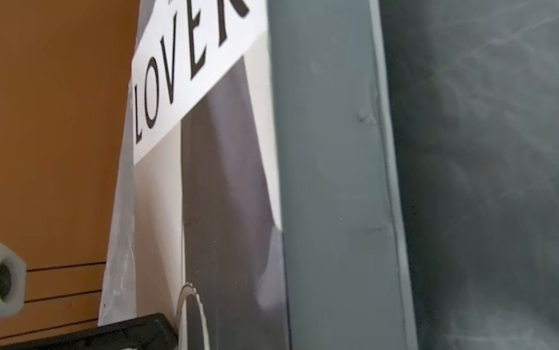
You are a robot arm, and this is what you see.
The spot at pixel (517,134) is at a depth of 11.5 centimetres.
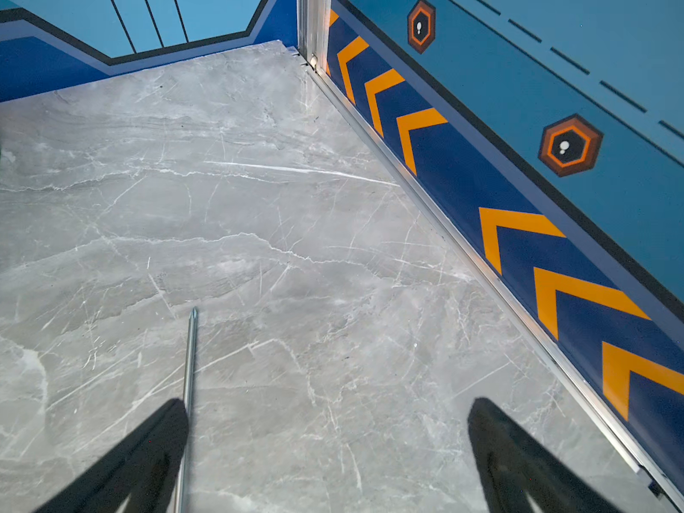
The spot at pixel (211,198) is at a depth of 30.5 centimetres.
